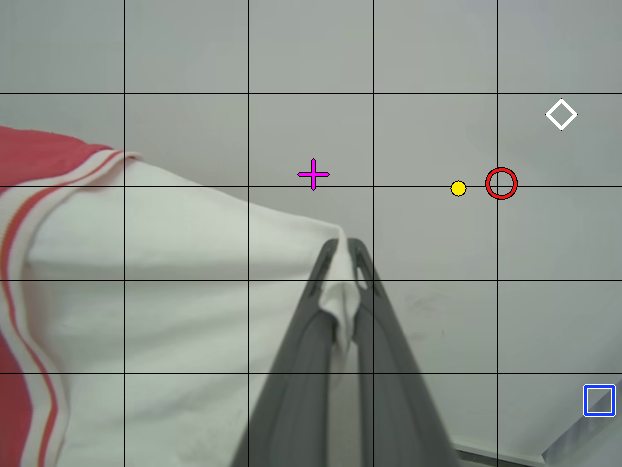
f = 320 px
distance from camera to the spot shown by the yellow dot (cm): 55.1
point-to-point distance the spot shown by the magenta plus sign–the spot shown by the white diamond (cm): 43.1
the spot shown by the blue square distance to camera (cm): 67.4
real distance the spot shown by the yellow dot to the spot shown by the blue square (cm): 65.7
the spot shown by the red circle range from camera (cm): 53.9
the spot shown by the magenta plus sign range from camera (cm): 56.6
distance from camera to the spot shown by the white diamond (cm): 47.7
